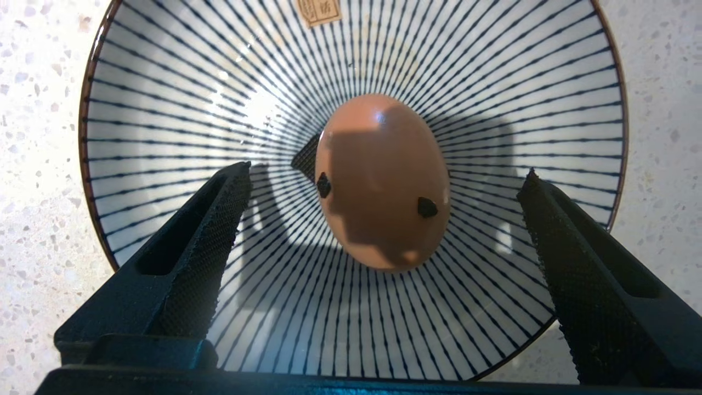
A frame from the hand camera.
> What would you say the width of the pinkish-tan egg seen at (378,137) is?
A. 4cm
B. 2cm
A
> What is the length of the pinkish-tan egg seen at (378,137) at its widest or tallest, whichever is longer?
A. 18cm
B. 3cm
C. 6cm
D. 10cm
C
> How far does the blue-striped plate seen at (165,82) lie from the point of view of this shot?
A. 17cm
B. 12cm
B
